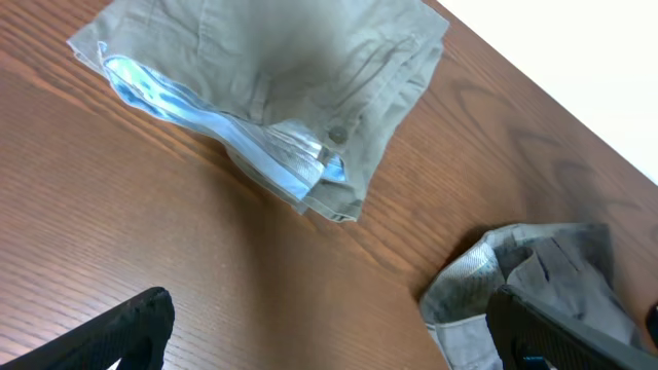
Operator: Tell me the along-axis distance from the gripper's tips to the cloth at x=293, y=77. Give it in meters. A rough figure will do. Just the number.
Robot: 0.25
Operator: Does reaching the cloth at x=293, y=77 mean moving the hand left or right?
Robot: left
